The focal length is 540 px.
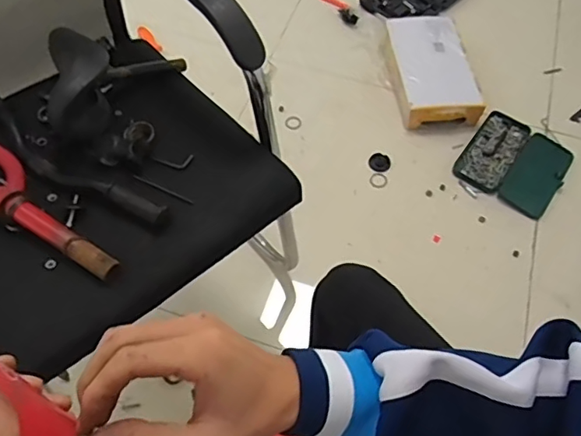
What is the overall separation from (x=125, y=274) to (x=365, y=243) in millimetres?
672

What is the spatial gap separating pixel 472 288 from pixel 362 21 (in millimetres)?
852

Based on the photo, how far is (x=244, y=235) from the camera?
2.477ft

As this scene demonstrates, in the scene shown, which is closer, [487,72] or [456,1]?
[487,72]

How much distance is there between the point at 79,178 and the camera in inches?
29.29

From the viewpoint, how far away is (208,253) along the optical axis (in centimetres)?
73.0

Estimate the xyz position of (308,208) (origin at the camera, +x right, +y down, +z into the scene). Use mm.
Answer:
(42, -23, 1286)

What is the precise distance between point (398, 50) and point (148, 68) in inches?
33.17

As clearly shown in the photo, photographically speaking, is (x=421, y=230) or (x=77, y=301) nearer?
(x=77, y=301)

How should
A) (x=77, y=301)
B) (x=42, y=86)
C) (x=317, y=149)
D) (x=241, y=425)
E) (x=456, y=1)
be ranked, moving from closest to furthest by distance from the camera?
1. (x=241, y=425)
2. (x=77, y=301)
3. (x=42, y=86)
4. (x=317, y=149)
5. (x=456, y=1)

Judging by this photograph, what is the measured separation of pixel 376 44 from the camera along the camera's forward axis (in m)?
1.524

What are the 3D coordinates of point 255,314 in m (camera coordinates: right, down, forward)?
(-0.099, 0.278, 1.547)

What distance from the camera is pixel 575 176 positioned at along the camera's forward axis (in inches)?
53.23

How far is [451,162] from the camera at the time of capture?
1354mm

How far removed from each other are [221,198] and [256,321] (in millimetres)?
862

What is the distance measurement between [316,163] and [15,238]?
78.5 centimetres

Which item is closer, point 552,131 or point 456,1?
point 552,131

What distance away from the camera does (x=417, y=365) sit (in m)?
0.341

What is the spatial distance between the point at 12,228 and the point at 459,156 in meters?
1.047

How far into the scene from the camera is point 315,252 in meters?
1.240

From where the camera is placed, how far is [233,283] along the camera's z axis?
4.912ft

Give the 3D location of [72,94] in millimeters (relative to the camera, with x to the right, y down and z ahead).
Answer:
(-300, -170, 740)

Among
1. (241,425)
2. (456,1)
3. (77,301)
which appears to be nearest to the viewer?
(241,425)
